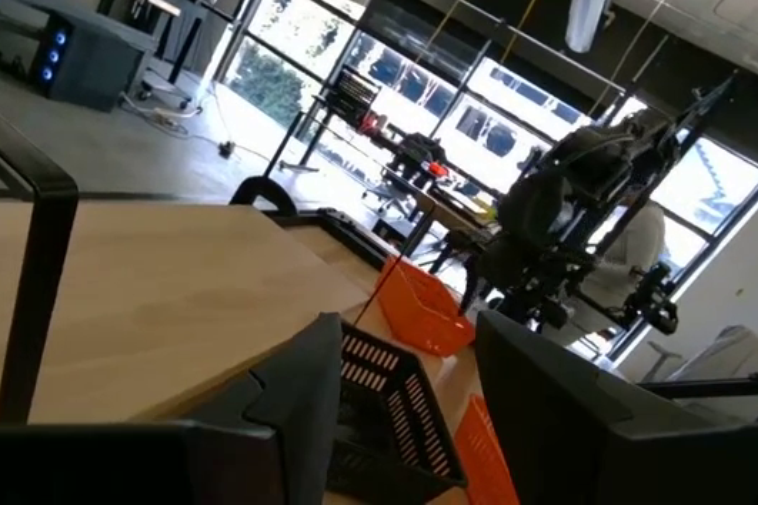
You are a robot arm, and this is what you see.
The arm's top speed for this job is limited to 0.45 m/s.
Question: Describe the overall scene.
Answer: The view is tilted and shows a workspace with a light wooden table in front, with plastic baskets on it. Behind it are dark robotic equipment, cluttered desks and large windows letting in bright daylight. Dark gripper fingers show at the bottom edge.

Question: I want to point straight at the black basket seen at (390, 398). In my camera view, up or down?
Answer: down

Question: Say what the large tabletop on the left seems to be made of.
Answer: Light-coloured wood

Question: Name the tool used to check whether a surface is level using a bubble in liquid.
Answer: A spirit level

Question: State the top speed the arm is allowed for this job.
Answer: The arm's top speed is limited to 0.45 m/s.

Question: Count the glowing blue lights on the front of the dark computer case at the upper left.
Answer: Three

